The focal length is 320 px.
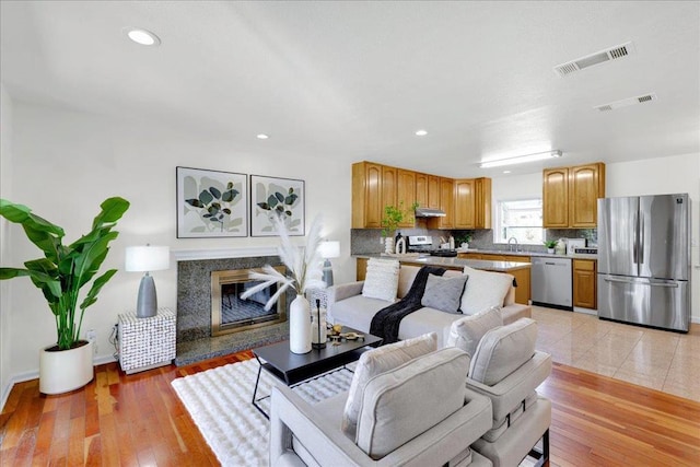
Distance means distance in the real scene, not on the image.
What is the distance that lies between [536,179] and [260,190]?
5.18 m

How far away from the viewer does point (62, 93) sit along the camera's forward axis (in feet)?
8.65

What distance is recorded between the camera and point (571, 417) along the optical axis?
2.32m

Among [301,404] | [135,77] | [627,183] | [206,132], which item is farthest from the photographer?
[627,183]

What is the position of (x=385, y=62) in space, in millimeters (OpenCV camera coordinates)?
(237, -1136, 2141)

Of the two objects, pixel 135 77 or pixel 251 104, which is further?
pixel 251 104

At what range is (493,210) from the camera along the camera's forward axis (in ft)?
22.4

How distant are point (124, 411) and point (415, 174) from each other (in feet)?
17.3

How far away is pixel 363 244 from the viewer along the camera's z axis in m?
5.58

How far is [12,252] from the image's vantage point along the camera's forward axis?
2822 mm

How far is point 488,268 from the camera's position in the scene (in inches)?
150

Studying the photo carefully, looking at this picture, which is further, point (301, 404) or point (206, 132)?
point (206, 132)

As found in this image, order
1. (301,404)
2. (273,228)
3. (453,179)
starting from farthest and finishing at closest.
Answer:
(453,179) > (273,228) > (301,404)

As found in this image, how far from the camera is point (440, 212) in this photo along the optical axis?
642cm

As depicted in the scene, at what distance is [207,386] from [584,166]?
6.25 meters

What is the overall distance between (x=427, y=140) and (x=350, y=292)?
2.13 metres

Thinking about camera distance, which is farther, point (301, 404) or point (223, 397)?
point (223, 397)

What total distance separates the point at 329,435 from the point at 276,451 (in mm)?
410

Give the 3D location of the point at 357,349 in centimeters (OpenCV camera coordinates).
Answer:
(5, 88, 245)

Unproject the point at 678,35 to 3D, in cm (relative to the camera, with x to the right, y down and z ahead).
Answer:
(187, -113, 183)

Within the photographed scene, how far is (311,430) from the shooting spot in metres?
1.13

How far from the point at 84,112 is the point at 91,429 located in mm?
2754

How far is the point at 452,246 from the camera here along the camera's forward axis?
7062 millimetres
